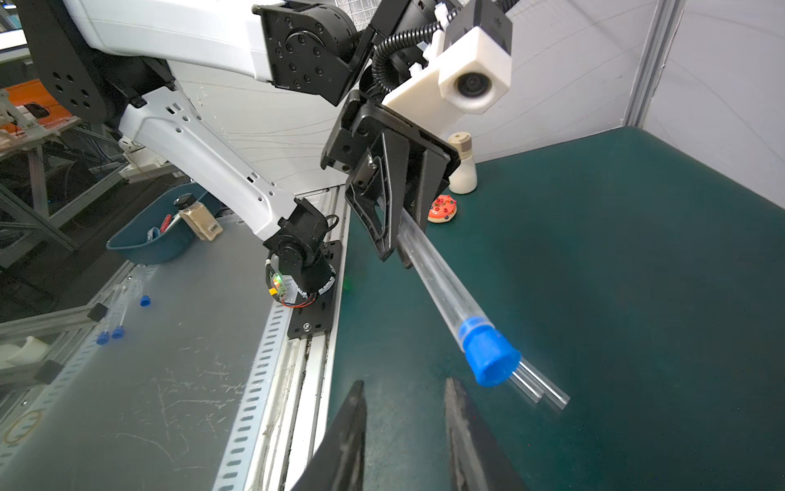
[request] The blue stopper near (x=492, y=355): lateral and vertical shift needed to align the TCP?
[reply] right: 30 millimetres, up: 13 millimetres
